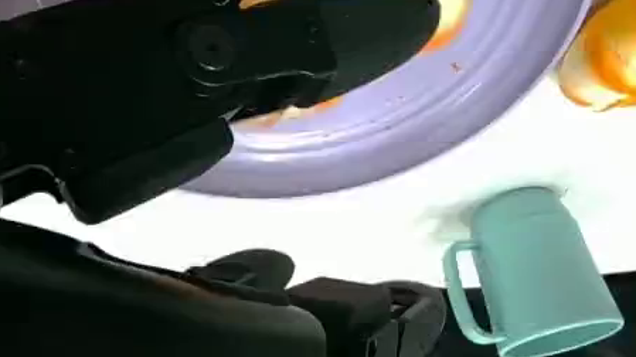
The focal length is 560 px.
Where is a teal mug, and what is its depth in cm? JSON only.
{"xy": [550, 303], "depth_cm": 32.3}
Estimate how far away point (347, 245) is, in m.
0.393
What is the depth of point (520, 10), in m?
0.211
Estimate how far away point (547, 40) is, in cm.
21.1
